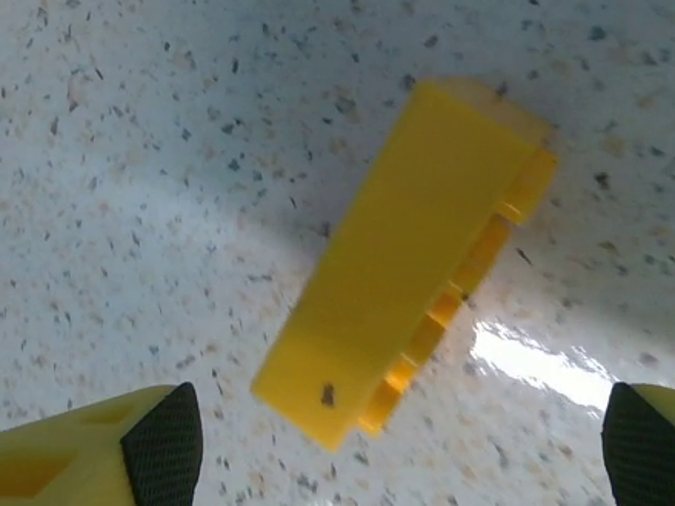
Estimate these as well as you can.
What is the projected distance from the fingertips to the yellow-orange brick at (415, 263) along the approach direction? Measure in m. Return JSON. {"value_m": 0.009}
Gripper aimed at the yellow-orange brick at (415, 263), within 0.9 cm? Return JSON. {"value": false}
